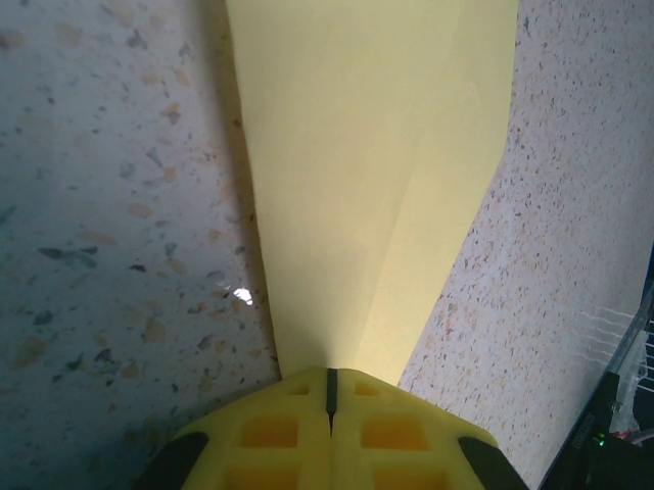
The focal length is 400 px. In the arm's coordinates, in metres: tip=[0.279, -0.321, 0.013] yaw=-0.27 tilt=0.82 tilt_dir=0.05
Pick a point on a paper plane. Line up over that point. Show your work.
Paper plane: pixel (348, 153)
Spot straight below the gripper: (322, 384)
Error right in the picture ≈ 0.005 m
Error up in the picture ≈ 0.054 m
Picture right, in the arm's axes = (cos(yaw), sin(yaw)) = (cos(-0.27), sin(-0.27)) = (0.964, -0.267)
Picture up, in the arm's axes = (-sin(yaw), cos(yaw)) = (0.267, 0.964)
Move = error right · picture right + error up · picture up = 0.005 · (0.964, -0.267) + 0.054 · (0.267, 0.964) = (0.019, 0.051) m
Target = tip + move = (0.279, -0.321) + (0.019, 0.051) = (0.298, -0.270) m
Distance to move = √(0.019² + 0.051²) = 0.054 m
Lined up before the move (within 0.02 m)? 0.054 ≥ 0.02, so no
